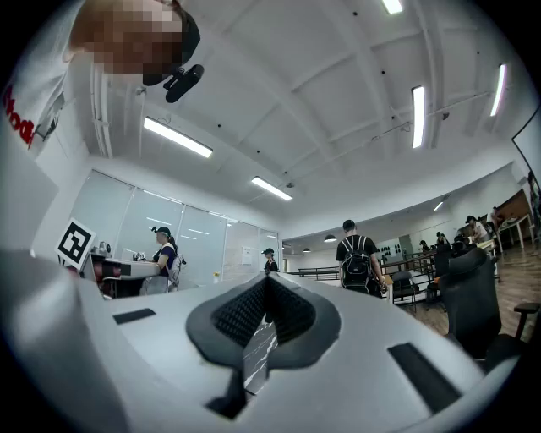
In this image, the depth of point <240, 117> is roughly 2.16 metres.
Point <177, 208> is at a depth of 2.40 metres.
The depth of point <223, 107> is 1.94 metres.
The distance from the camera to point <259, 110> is 2.05 metres.
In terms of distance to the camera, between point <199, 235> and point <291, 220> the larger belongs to point <291, 220>.
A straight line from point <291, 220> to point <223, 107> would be 3.76 metres long.
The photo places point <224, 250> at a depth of 2.88 metres.
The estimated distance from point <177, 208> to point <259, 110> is 2.61 metres.
